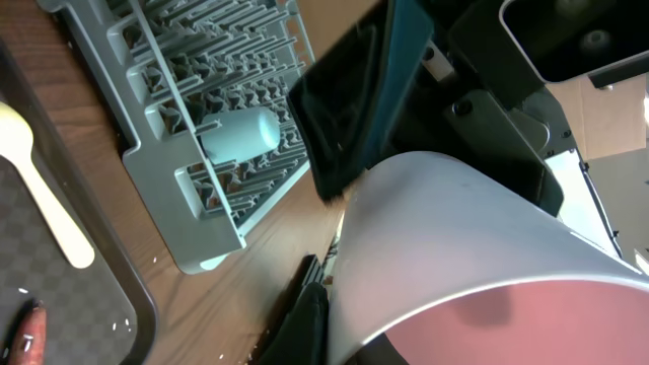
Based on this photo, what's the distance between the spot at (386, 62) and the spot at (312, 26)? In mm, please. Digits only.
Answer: 844
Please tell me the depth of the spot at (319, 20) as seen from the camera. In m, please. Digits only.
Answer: 0.848
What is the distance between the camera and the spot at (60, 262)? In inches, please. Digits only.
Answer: 11.3
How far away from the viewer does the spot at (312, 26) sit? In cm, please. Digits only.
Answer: 85.6
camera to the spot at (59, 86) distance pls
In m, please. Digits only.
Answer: 0.322
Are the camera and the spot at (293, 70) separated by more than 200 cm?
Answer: No.
